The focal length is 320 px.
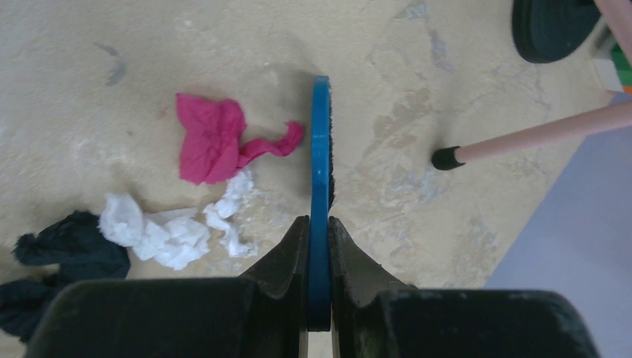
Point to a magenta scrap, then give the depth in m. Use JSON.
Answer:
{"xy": [212, 142], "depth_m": 0.184}

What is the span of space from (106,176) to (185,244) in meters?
0.06

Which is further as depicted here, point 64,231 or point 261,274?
point 64,231

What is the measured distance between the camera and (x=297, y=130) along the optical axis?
219 millimetres

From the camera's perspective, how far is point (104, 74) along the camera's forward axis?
16.2 centimetres

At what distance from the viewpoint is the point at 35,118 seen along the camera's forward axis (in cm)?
15.7

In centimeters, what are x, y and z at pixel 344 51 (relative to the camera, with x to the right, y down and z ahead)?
(1.5, -8.7, 21.3)

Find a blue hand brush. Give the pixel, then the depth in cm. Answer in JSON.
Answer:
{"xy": [320, 148], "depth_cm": 14.8}

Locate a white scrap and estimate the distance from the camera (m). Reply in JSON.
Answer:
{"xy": [168, 231], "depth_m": 0.201}

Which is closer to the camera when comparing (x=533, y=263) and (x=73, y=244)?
(x=73, y=244)

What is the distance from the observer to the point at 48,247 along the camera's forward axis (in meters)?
0.17

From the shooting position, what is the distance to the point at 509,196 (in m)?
0.38

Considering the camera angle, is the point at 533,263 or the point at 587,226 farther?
the point at 533,263

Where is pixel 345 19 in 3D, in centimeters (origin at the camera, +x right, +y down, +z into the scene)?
(1.5, -10.4, 20.5)

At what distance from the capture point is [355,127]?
9.57 inches

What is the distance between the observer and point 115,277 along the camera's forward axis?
19.3cm

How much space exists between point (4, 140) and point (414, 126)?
257 millimetres

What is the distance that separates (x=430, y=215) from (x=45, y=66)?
31.2 centimetres

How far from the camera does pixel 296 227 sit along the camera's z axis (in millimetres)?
127

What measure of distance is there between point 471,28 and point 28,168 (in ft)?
0.99
